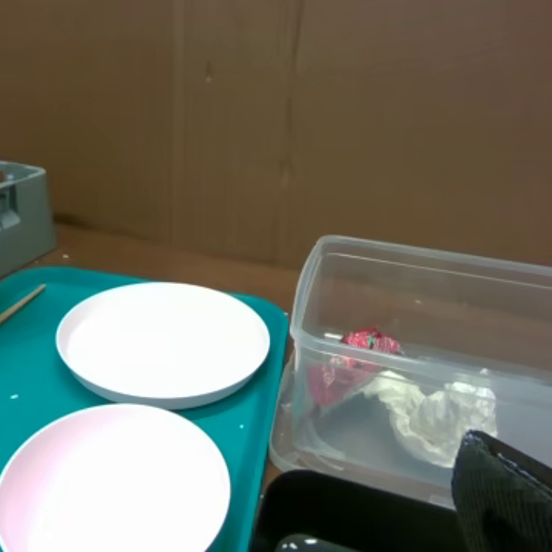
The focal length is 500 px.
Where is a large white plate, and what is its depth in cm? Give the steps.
Pixel: (161, 342)
Endpoints: (59, 330), (264, 358)
Apparent size = √((264 − 59)² + (358 − 330)²) = 207 px
Physical size ≈ 18.5 cm
Depth = focal length × physical size ÷ apparent size = 500 × 18.5 ÷ 207 = 44.7 cm
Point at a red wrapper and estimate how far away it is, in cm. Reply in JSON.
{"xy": [335, 377], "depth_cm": 30.5}
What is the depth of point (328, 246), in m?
0.44
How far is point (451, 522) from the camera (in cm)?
26.1
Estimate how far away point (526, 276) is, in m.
0.40
